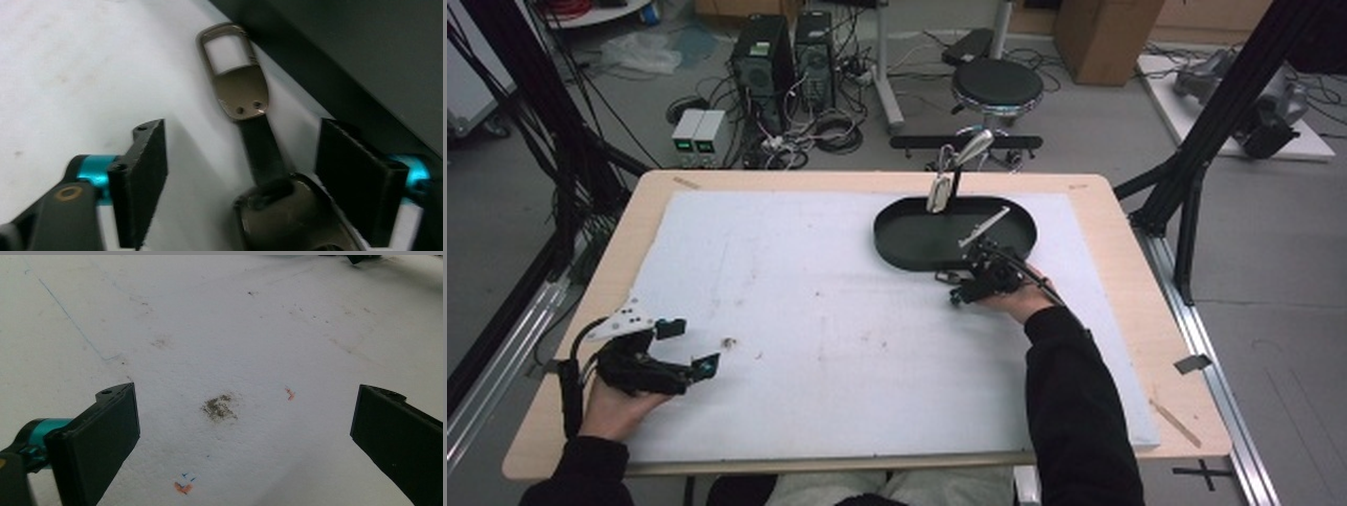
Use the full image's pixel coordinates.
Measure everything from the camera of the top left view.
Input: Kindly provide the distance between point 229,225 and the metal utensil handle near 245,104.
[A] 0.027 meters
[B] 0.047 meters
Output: B
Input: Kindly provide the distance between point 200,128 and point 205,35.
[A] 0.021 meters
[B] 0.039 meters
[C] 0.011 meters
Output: B
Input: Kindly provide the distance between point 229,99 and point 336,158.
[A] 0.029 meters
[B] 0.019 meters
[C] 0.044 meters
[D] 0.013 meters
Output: C
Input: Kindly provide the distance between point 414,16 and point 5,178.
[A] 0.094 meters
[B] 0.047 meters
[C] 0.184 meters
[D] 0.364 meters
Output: C
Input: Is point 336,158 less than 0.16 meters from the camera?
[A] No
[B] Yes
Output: B
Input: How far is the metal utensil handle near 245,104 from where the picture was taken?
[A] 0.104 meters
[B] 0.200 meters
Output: A
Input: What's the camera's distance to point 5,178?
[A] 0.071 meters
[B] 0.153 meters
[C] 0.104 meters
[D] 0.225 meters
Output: C
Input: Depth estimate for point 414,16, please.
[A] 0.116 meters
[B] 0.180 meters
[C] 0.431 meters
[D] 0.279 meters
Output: A
